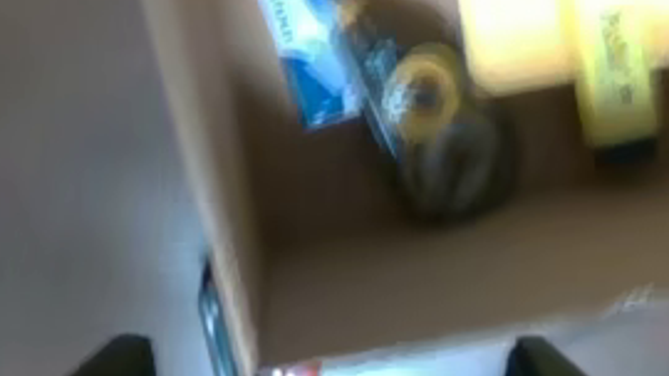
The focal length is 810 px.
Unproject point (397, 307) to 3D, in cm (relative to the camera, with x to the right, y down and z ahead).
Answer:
(1.8, 3.5, 24.3)

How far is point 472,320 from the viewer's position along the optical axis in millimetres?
228

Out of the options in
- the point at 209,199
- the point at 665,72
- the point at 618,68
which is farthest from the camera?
the point at 665,72

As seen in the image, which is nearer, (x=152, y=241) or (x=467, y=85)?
(x=467, y=85)

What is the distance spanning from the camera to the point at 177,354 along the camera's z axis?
12.93 inches

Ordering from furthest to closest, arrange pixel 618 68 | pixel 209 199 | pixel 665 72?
1. pixel 665 72
2. pixel 618 68
3. pixel 209 199

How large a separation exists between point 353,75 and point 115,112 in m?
0.091

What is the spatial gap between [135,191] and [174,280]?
0.128 ft

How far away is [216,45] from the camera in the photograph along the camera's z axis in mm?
272

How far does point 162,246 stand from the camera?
1.031ft

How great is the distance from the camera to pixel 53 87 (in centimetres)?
29.3

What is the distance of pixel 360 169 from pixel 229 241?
95 mm

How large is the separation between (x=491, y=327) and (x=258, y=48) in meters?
0.131

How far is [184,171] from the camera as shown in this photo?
306 millimetres

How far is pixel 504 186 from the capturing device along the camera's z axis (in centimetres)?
29.7

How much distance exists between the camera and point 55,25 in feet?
0.939

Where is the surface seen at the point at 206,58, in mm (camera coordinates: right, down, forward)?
(-39, -40, 244)

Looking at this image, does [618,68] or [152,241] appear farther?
[152,241]

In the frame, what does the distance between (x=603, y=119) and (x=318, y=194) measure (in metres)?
0.106

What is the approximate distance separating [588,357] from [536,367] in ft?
0.891

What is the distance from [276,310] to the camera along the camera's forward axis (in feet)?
0.845

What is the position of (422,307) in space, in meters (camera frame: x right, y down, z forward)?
(0.025, 0.034, 0.240)
